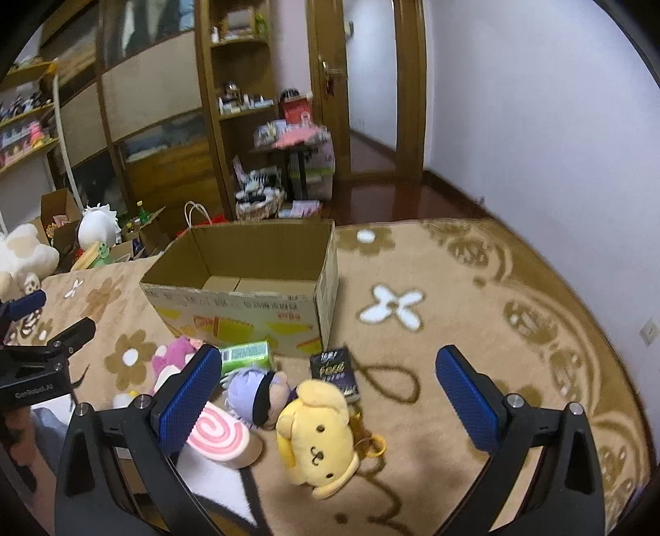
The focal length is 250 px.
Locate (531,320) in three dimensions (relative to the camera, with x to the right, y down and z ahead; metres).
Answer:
(0.312, 0.072, 0.295)

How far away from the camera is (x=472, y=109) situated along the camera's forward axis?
3.958 ft

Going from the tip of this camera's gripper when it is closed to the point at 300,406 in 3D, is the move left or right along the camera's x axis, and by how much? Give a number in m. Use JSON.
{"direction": "left", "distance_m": 0.025}

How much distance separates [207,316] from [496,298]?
0.41 meters

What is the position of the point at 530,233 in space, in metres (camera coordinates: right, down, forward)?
(1.071, -0.213, 1.027)

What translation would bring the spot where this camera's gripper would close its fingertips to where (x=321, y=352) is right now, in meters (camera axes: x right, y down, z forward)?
(-0.010, 0.054, 0.156)

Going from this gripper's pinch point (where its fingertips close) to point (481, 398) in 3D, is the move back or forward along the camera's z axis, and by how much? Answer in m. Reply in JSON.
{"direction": "back", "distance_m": 0.064}

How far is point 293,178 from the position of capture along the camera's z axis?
153.7cm

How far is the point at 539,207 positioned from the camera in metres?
0.92

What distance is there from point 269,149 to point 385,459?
1.26 m

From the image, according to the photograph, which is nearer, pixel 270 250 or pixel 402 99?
pixel 270 250

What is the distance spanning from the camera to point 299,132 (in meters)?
1.10

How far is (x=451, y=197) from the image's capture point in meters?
1.74

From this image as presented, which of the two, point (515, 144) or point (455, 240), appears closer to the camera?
point (455, 240)

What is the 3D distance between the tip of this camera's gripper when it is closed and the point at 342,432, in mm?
109

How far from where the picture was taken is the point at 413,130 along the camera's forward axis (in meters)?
1.78

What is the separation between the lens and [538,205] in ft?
3.03

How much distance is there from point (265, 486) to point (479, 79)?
6.326 ft

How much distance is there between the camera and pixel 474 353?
0.887 feet

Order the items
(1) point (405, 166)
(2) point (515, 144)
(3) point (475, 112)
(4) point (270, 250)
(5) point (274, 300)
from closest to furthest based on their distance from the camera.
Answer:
(5) point (274, 300)
(4) point (270, 250)
(2) point (515, 144)
(3) point (475, 112)
(1) point (405, 166)

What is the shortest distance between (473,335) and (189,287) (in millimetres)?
435

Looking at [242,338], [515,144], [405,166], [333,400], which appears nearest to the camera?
[333,400]

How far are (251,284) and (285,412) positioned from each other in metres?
0.26

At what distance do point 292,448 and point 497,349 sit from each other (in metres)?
0.27

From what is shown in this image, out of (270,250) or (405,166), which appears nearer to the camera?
(270,250)

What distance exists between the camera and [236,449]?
0.18 m

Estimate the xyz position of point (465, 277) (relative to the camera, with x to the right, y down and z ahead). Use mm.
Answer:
(223, 6, 376)
